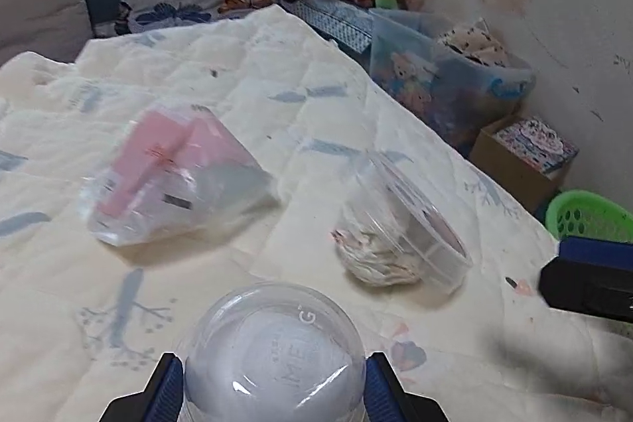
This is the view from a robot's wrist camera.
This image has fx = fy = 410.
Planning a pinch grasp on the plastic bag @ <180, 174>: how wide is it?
92 mm
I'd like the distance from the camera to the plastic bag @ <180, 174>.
209 mm
